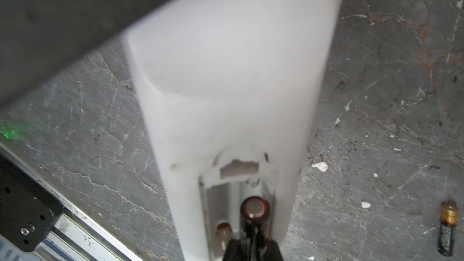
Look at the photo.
- Should the arm shift up or down, in the image from its camera, to be aimed at the batteries at column 253, row 234?
- up
- How far do you have to raise or lower the gripper, in its own frame, to point straight at the remote control at column 232, row 77?
- up by 7.2 cm
